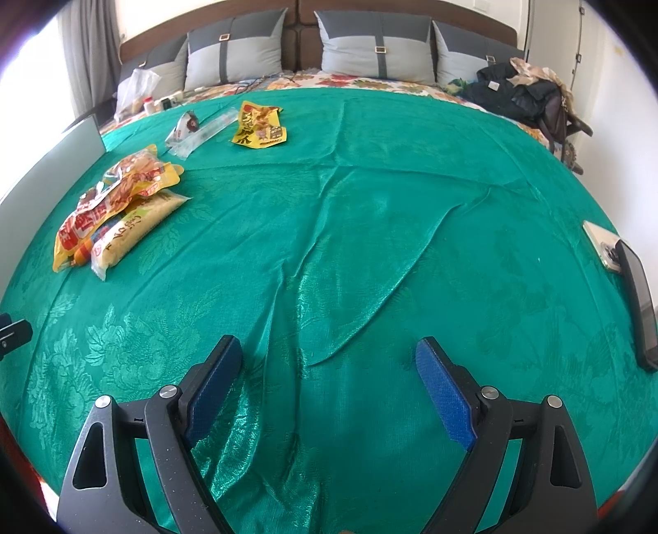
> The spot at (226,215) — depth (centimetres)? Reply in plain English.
Roughly 18.2cm.
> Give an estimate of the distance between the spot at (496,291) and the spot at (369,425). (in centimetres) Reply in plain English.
Looks like 11.3cm.
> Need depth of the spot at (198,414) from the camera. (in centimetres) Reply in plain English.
It's 6.4cm away.
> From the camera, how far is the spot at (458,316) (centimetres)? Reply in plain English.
Estimated at 12.7cm.
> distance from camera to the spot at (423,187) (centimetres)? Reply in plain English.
Around 20.2cm.
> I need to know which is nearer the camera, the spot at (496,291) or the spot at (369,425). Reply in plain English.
The nearer one is the spot at (369,425).
